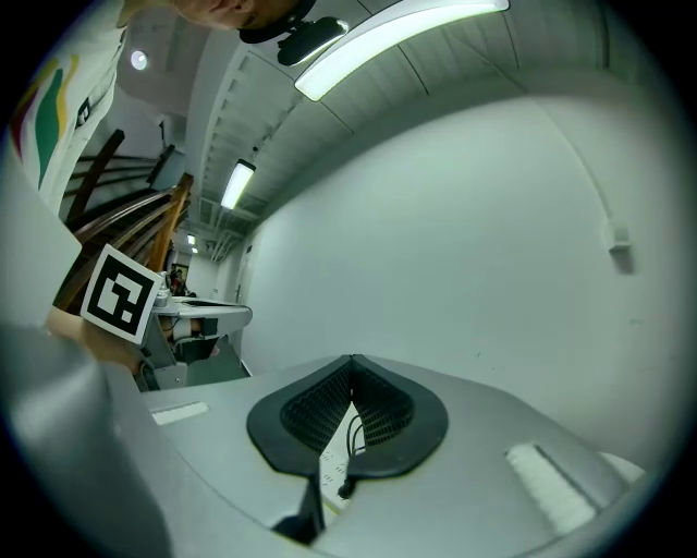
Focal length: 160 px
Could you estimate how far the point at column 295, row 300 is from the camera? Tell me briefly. About 117 centimeters.
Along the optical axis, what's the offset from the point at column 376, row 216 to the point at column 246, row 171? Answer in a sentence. That's about 54 centimeters.
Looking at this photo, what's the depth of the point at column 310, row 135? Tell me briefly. Roughly 126 centimeters from the viewpoint.
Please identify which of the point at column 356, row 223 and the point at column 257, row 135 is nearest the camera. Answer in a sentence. The point at column 356, row 223 is closer.
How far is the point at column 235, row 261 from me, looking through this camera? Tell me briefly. About 342 centimeters from the camera.
